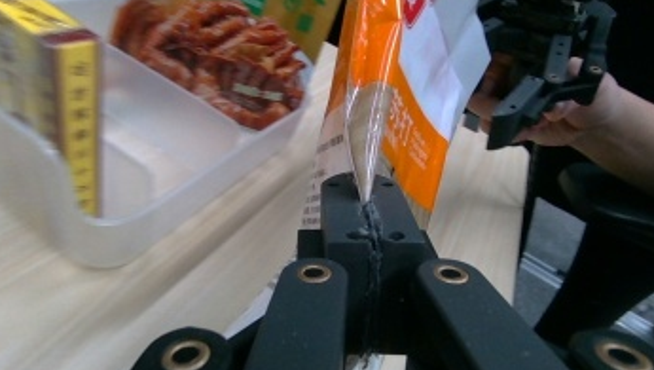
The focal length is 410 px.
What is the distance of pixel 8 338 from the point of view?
0.192 m

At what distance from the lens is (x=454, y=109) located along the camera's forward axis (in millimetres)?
187

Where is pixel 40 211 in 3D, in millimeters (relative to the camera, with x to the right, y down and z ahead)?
(-148, 14, 209)

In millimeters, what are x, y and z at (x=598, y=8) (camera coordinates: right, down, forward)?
(159, -104, 242)

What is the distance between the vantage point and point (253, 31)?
316mm

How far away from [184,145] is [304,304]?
272 mm

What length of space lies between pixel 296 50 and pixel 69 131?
0.190 m

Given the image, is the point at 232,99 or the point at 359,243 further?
the point at 232,99

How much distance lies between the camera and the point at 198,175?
240 millimetres

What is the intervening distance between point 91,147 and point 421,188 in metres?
0.162

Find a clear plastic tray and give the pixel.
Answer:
[154, 156]

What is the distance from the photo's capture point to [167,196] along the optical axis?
8.69 inches

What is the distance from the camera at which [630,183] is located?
0.407m

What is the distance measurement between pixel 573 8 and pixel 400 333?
0.805ft

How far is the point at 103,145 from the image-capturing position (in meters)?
0.218

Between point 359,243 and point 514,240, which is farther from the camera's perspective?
point 514,240

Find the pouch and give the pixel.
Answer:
[383, 97]

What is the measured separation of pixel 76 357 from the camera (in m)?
0.196

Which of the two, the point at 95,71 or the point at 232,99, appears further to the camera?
the point at 232,99
